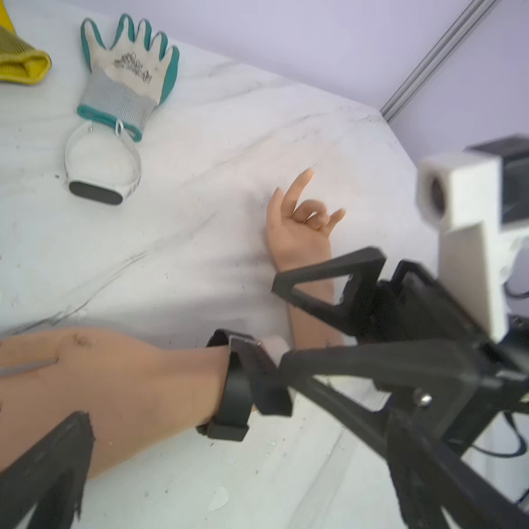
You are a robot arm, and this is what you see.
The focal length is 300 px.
Input: Which of the two gets the smaller horizontal pixel coordinate, the teal glove near x=132, y=70 or the yellow glove near x=3, y=57?
Output: The yellow glove
Input: From the camera's view, which side of the teal glove near x=132, y=70 should you push, right or left, to slide it away from the yellow glove near x=3, y=57?
Output: Left
